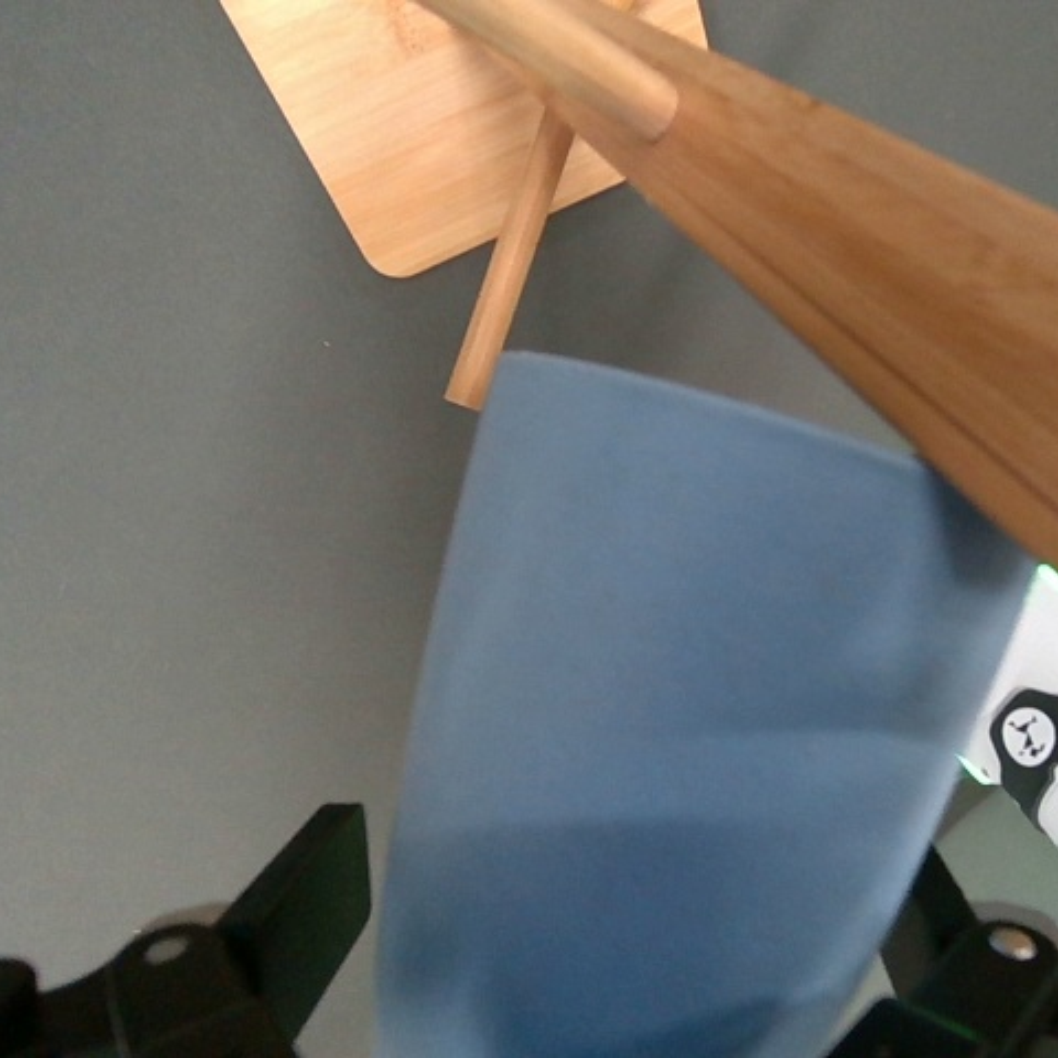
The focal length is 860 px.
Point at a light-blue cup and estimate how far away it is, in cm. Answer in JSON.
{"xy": [724, 622], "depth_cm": 9.2}
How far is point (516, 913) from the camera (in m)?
0.107
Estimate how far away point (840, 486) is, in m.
0.087
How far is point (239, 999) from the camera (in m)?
0.091
